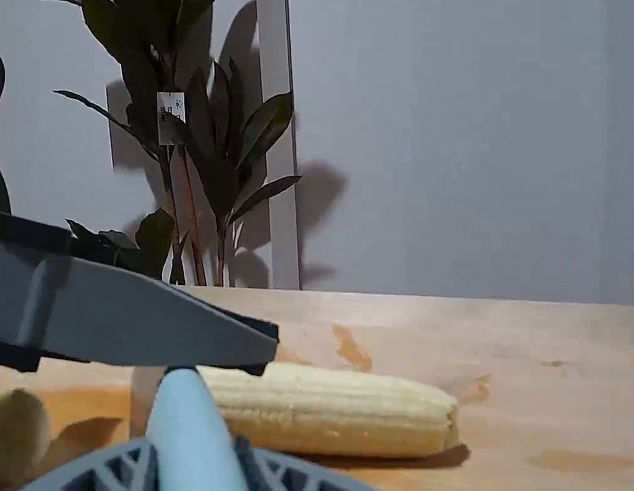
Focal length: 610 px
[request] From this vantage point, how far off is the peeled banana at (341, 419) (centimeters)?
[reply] It's about 20.5 cm away.
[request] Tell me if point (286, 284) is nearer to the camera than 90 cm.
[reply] Nope
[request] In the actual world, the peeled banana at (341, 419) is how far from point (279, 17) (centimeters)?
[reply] Just about 157.3 cm.
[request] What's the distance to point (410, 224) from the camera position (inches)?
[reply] 65.5 in or so.
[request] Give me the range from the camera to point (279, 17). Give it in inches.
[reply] It's about 63.9 in away.
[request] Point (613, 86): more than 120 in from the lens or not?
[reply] Nope
